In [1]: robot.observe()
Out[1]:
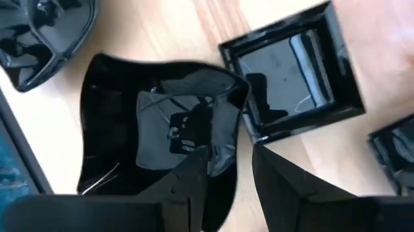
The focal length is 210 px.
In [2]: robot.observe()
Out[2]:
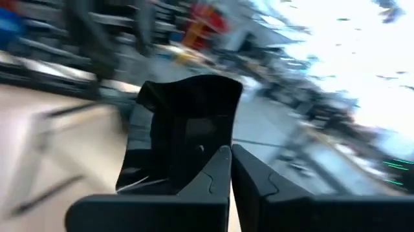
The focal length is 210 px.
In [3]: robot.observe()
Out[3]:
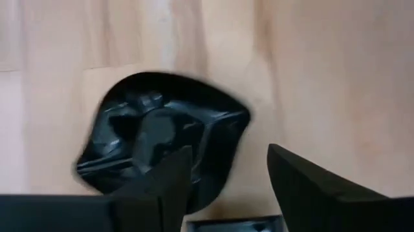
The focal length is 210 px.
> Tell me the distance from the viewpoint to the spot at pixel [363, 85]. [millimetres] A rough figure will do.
144 millimetres
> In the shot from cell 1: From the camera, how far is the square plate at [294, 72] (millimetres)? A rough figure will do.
123 millimetres
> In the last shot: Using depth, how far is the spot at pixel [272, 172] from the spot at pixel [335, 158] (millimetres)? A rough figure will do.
69 millimetres
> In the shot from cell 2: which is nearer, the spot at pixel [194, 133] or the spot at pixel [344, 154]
the spot at pixel [194, 133]
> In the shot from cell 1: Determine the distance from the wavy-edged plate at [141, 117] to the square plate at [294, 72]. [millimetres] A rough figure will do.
94 millimetres
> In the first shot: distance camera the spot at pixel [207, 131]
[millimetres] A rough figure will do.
120 millimetres
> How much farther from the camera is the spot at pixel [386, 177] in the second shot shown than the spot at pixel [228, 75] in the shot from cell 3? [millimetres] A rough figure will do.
2649 millimetres
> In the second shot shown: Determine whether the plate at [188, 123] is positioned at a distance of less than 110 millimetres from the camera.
no
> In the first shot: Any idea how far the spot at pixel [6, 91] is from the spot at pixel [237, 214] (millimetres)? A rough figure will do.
196 millimetres
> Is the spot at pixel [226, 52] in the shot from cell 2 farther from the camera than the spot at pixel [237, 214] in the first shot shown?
yes
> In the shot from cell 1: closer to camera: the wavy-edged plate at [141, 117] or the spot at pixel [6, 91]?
the wavy-edged plate at [141, 117]
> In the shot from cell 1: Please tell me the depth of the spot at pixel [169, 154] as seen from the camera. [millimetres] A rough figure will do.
124 millimetres
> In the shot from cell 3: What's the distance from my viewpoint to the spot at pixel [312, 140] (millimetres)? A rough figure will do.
142 millimetres
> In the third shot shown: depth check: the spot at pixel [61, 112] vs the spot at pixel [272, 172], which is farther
the spot at pixel [61, 112]
